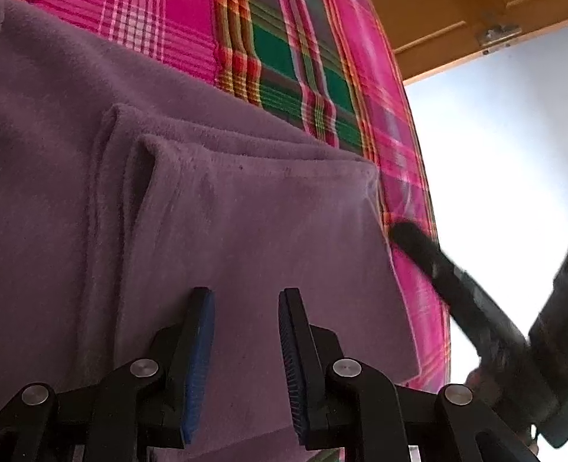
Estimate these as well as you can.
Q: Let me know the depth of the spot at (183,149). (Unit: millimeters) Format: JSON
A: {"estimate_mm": 126}
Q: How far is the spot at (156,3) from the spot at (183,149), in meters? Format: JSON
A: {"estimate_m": 0.090}
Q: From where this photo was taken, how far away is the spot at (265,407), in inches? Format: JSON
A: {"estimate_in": 5.6}
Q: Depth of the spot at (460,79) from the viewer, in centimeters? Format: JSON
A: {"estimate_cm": 140.0}
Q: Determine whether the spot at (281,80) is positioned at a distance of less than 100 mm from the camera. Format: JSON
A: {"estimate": false}
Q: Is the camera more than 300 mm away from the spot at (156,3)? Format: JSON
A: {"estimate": false}
